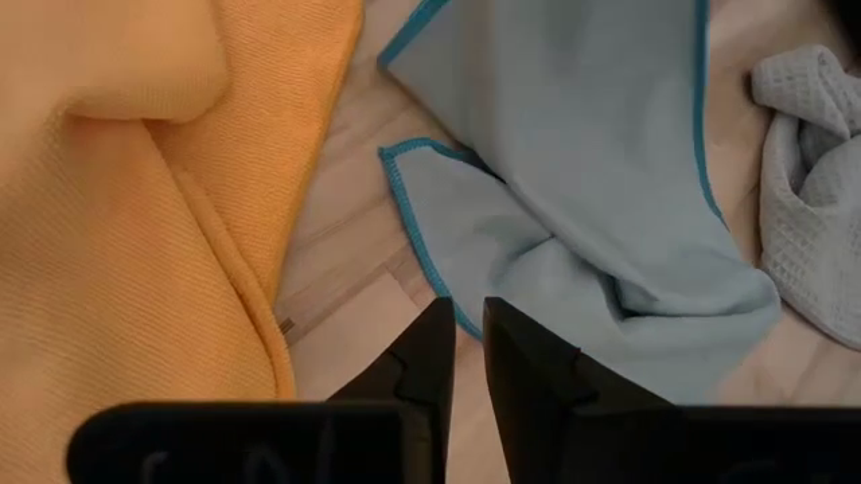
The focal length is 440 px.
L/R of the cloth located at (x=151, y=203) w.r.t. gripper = left
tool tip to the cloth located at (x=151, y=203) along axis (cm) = 6.4
